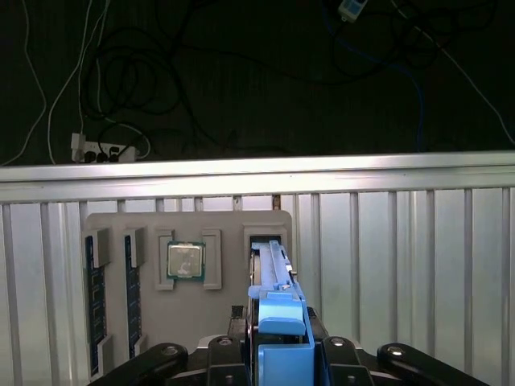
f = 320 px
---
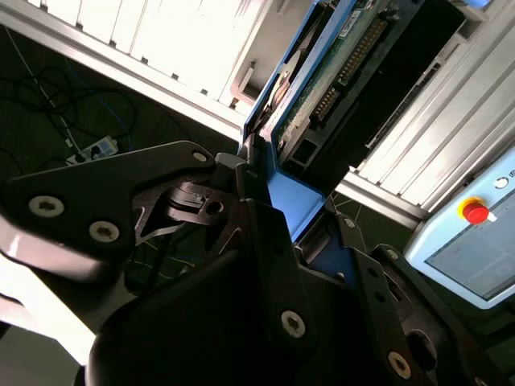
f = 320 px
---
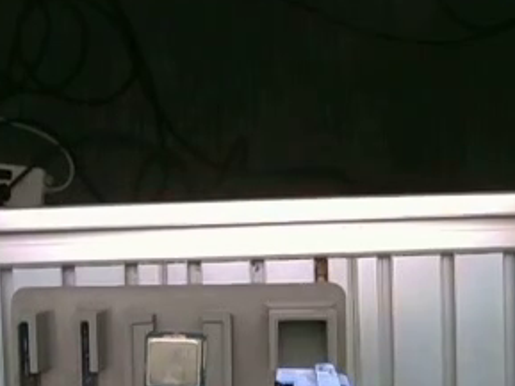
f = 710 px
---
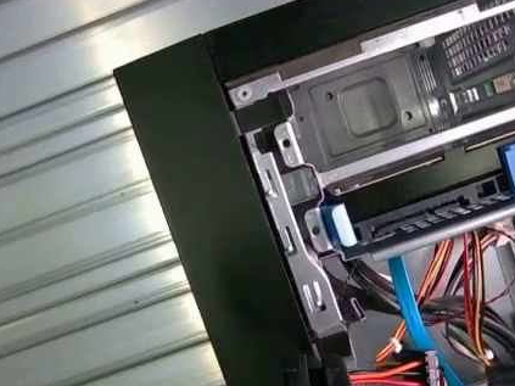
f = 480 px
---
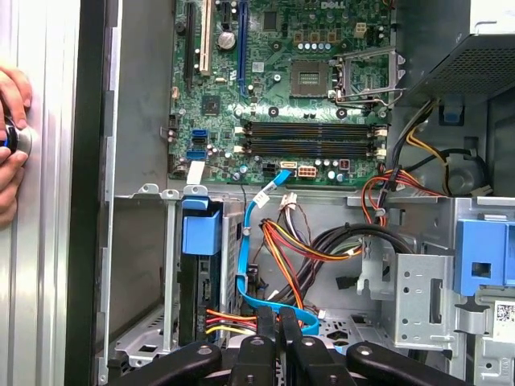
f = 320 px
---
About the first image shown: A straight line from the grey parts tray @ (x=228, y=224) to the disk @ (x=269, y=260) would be 12.4 centimetres long.
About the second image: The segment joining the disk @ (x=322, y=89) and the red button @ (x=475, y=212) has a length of 41.1 centimetres.
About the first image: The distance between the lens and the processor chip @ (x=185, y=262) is 31.0 centimetres.
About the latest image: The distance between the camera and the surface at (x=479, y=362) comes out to 19.7 centimetres.
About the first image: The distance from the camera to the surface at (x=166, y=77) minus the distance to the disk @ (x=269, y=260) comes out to 93.6 centimetres.
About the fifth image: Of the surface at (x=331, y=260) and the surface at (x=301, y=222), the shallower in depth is the surface at (x=331, y=260).
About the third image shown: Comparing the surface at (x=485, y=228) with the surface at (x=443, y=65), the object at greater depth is the surface at (x=443, y=65).
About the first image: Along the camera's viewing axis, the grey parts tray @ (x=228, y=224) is 32.1 centimetres out.
